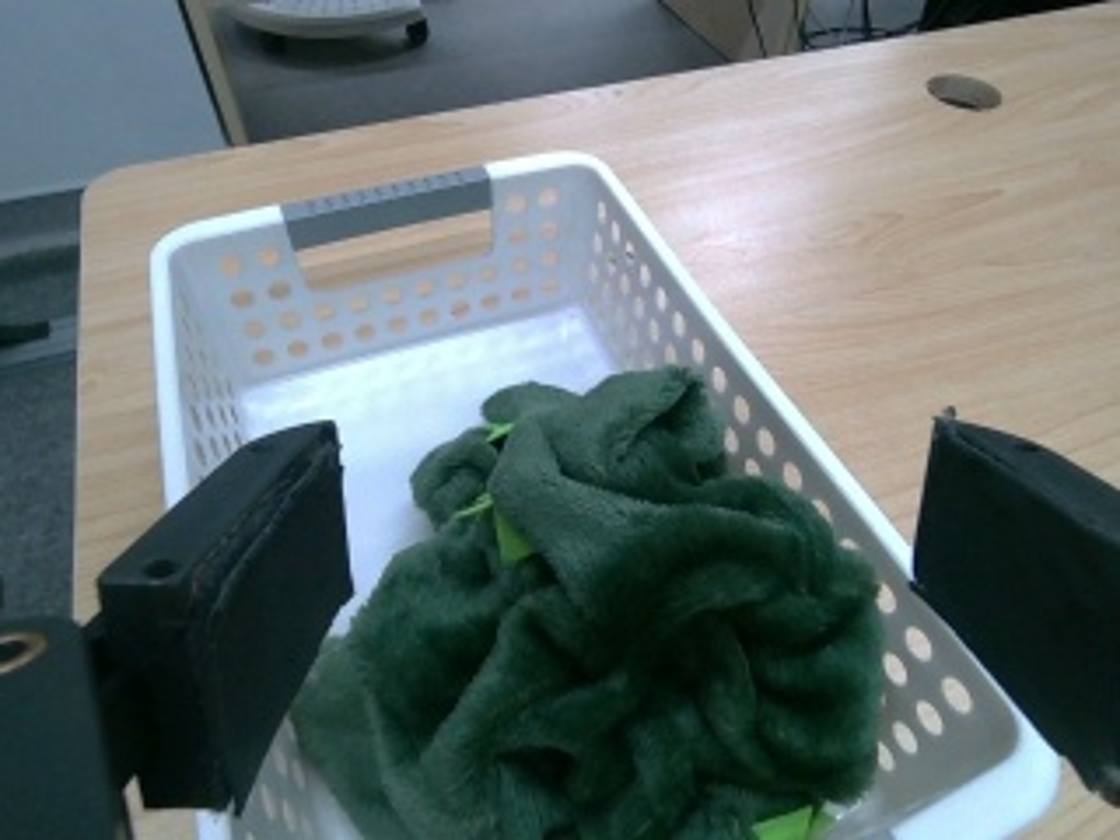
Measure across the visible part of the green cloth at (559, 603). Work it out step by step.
True size ≈ 13.3 cm
Edge pixels: (365, 603), (873, 603)
Size in pixels = 873 - 365 = 508 px
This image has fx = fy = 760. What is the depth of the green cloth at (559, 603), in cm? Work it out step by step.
Depth = focal length × true size / size in pixels = 760 × 13.3 / 508 = 19.9 cm
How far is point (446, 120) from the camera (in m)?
0.466
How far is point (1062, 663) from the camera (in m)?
0.074
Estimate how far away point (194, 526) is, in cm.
7.2
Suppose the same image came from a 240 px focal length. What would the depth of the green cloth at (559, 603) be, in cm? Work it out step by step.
Depth = focal length × true size / size in pixels = 240 × 13.3 / 508 = 6.3 cm
